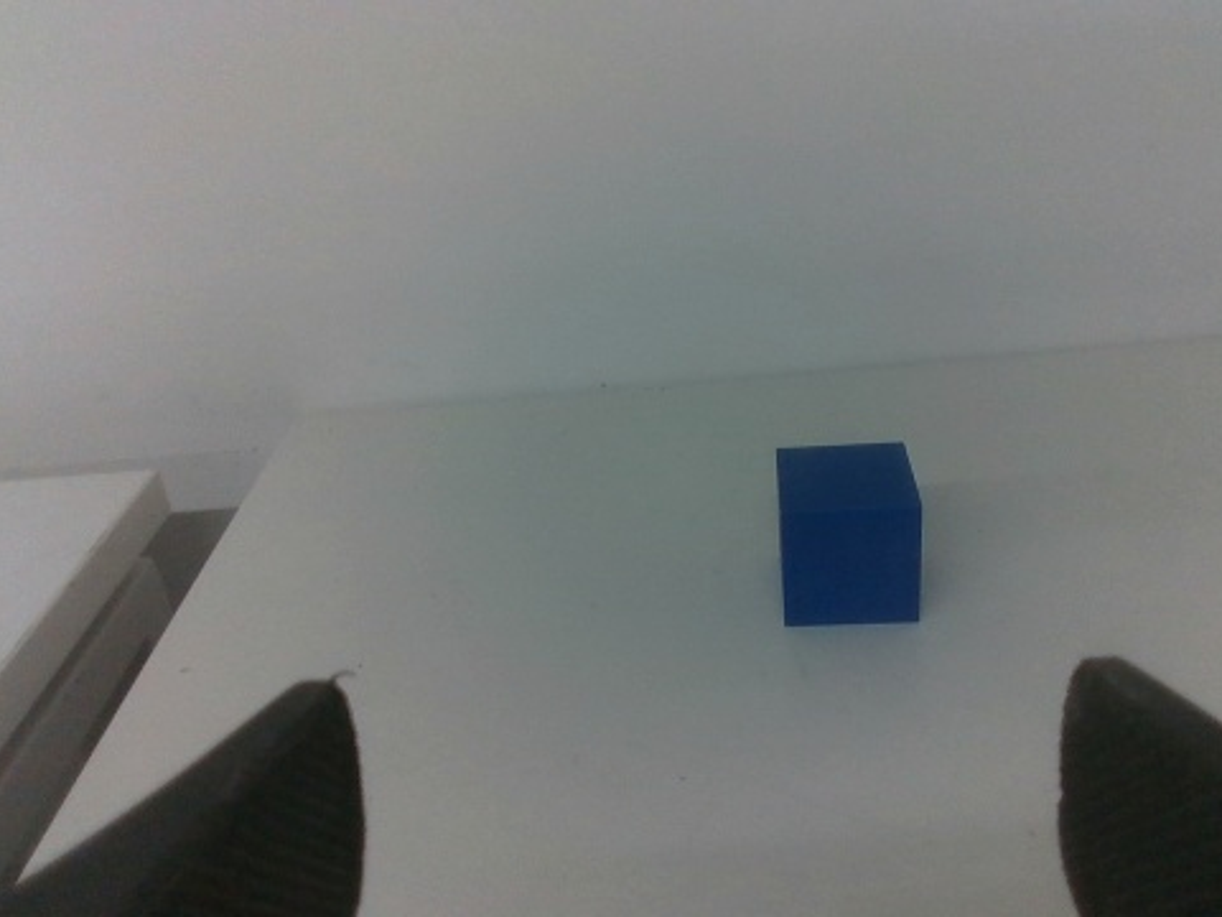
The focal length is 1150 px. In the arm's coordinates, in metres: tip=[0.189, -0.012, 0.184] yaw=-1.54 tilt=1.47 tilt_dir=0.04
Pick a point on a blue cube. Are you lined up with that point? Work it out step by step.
Blue cube: pixel (846, 533)
Spot straight below the gripper: below the picture
Offset right in the picture: about 0.050 m
Offset up in the picture: about 0.253 m
Picture right, in the arm's axes = (cos(yaw), sin(yaw)) = (cos(-1.54), sin(-1.54)) = (0.031, -1.000)
Picture up, in the arm's axes = (-sin(yaw), cos(yaw)) = (1.000, 0.031)
Move = offset right * picture right + offset up * picture up = 0.050 * (0.031, -1.000) + 0.253 * (1.000, 0.031) = (0.255, -0.042) m
Goal = tip + move = (0.189, -0.012) + (0.255, -0.042) = (0.444, -0.054) m
Length of the move = sqrt(0.255^2 + (-0.042)^2) = 0.258 m
Lined up (within 0.02 m)? 0.258 >= 0.02, so no
